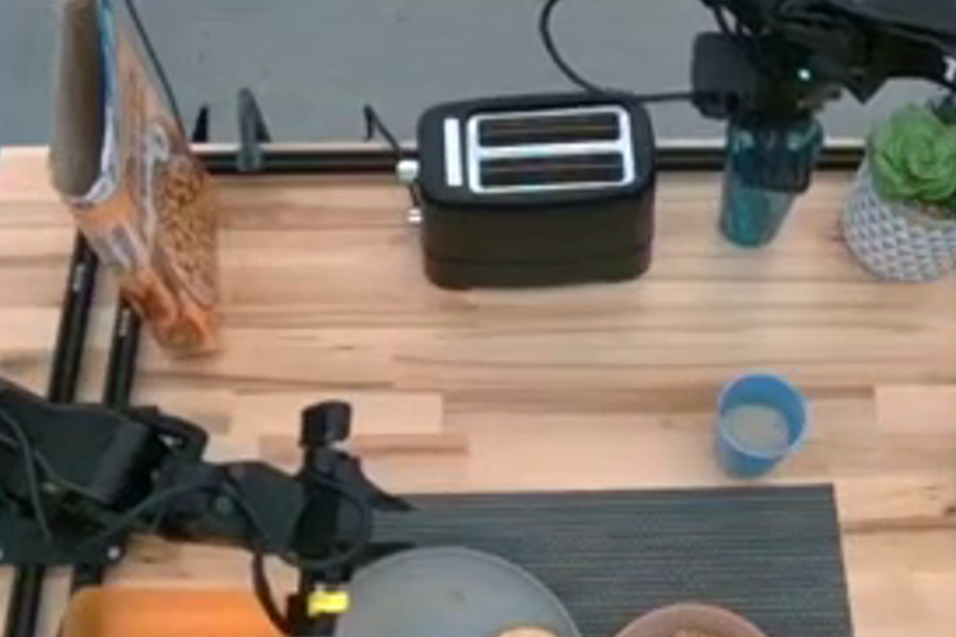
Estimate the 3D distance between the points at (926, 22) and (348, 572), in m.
0.572
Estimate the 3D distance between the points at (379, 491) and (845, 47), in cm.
48.9
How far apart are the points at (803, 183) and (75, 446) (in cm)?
58.7
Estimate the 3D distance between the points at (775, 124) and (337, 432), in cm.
43.4
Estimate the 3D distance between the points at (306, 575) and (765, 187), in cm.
47.9
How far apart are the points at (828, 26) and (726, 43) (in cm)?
14.7
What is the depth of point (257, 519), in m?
0.741
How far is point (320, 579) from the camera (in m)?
0.850
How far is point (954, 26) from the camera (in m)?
0.729
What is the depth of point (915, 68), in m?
0.749
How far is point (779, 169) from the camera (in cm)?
91.3
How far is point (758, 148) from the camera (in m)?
0.912
